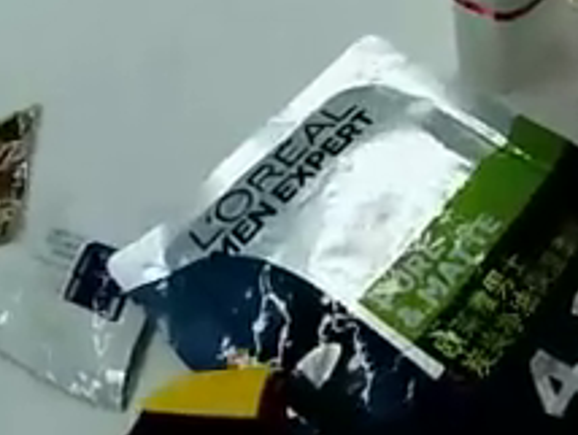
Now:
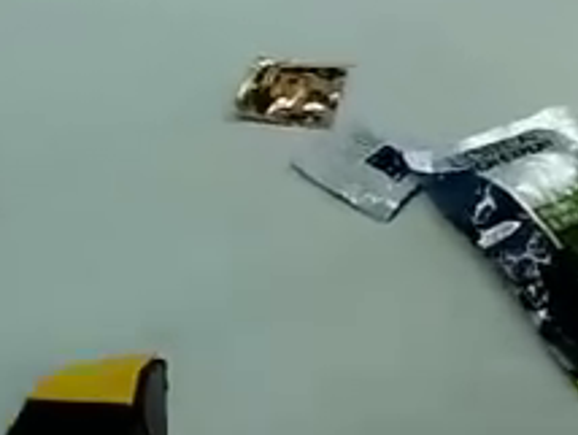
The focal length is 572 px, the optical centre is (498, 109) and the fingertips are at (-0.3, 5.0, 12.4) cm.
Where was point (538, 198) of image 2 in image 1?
[367, 264]
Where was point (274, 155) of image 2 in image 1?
out of view
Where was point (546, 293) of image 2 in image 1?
out of view
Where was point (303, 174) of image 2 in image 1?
out of view
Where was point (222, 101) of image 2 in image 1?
out of view
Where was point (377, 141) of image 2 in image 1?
[78, 240]
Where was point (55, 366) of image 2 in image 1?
out of view
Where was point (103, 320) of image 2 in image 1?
out of view
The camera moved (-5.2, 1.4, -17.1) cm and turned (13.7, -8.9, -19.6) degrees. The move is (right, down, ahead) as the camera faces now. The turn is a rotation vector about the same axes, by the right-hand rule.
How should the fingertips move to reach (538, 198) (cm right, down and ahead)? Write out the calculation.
Match in image 1: (367, 264)
Lens distortion: small
With the camera's turn undone = (367, 264) rotated by (-13.7, 8.9, 19.6) degrees = (379, 371)
Parallax in y = 371 - 198 = 173 px
Pixels from centre = 371 - 109 = 262 px
Depth = (focal length * move down - pixels from centre * move ahead) / parallax = (572 * 1.4 - 262 * (-17.1)) / 173 = (800.8 - (-4480.2)) / 173 = 5281 / 173 = 30.5 cm
Right of the camera = (x - centre x) * depth / focal length = (538 - 498) * 30.5 / 572 = 2.1 cm
Down from the camera = (y - centre y) * depth / focal length = (198 - 109) * 30.5 / 572 = 4.7 cm
From the fingertips = (right, down, depth) - fingertips = (2.1, 4.7, 30.5) - (-0.3, 5.0, 12.4) = (2.4, -0.3, 18.1) cm
Between the fingers? no
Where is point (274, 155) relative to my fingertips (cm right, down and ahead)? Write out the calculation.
Match in image 1: out of view, so can't triangulate
Depth ~ 30.0 cm
Right of the camera ~ -12.5 cm
Down from the camera ~ 2.6 cm
From the fingertips = (right, down, depth) - fingertips = (-12.5, 2.6, 30.0) - (-0.3, 5.0, 12.4) = (-12.2, -2.4, 17.6) cm
Between the fingers? no
